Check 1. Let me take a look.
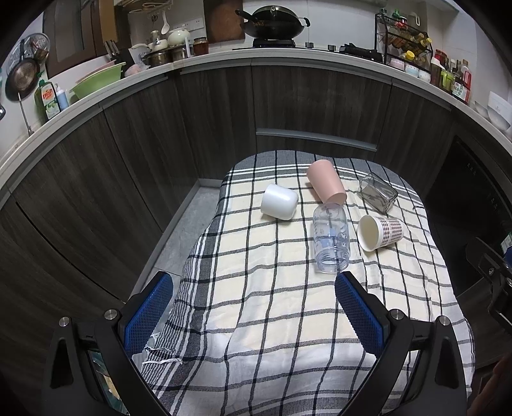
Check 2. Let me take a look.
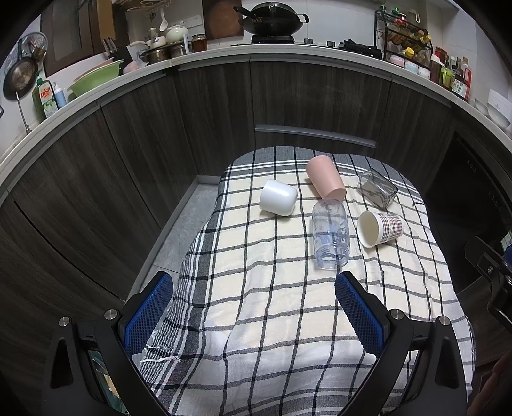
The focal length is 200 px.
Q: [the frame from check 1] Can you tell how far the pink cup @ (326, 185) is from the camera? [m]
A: 0.411
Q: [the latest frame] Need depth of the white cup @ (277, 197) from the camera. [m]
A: 0.374
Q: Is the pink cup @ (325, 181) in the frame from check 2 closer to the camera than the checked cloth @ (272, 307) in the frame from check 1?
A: no
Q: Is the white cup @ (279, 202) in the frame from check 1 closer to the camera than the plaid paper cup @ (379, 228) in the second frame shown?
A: no
